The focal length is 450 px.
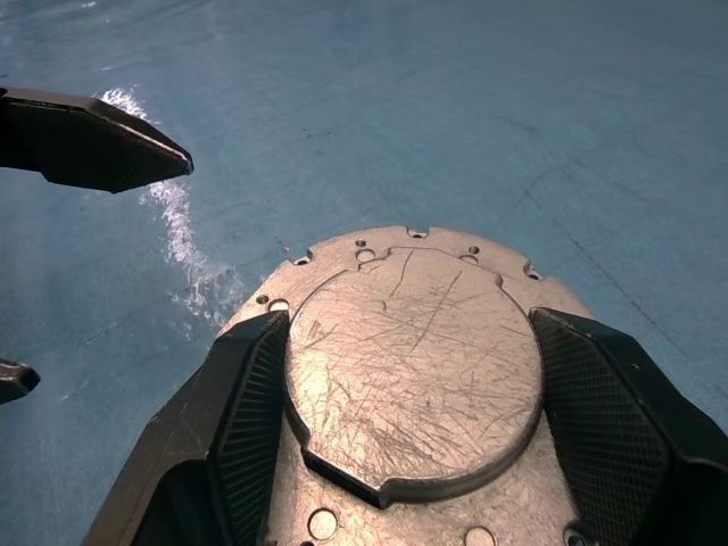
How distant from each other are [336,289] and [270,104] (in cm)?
19.9

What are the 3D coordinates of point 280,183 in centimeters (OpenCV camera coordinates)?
(-3.8, -4.4, 21.7)

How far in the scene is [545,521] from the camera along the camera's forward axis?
0.078 meters

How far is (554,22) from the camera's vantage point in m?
0.329

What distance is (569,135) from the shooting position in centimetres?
23.2

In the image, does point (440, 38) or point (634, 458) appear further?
point (440, 38)

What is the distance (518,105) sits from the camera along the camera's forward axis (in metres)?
0.256

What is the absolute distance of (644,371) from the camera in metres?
0.072

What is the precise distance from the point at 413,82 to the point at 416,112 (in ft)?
0.117

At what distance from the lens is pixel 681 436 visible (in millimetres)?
61

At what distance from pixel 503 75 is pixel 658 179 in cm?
12.0

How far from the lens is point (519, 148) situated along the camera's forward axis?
0.227 metres

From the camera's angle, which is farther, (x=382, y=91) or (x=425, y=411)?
(x=382, y=91)

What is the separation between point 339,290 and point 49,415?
10.7 cm

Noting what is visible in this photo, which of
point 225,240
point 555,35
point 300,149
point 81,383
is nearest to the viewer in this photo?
point 81,383

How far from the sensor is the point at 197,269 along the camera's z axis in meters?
0.181

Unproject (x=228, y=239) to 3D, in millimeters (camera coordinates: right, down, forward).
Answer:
(-56, -15, 192)

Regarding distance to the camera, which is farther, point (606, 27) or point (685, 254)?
point (606, 27)

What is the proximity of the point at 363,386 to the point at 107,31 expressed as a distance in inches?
16.26

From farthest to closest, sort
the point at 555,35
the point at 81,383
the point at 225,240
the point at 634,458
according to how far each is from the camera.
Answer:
the point at 555,35 → the point at 225,240 → the point at 81,383 → the point at 634,458

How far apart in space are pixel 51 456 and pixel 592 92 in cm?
30.7

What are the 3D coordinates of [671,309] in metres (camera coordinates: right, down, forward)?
(0.109, 0.013, 0.155)

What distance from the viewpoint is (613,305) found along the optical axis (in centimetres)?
15.8
